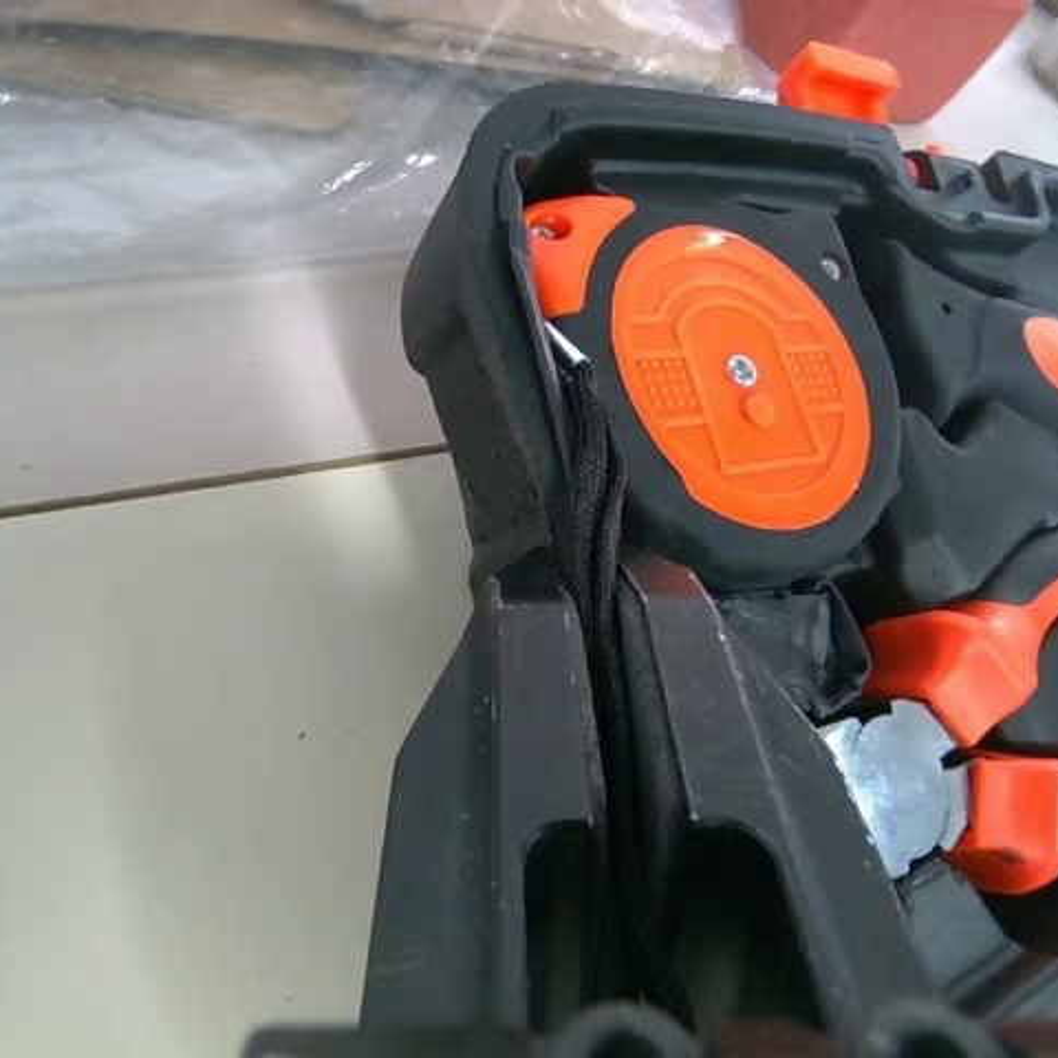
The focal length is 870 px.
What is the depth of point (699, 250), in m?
0.125
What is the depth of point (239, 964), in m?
0.102
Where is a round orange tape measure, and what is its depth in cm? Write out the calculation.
Position in the image: (732, 358)
Endpoints: (597, 197), (845, 509)
Size in the image = sqrt((845 - 597)^2 + (509 - 197)^2) = 399 px
Actual size ≈ 5.5 cm
Depth = focal length * actual size / size in the image = 870 * 5.5 / 399 = 12.0 cm
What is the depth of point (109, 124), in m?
0.153
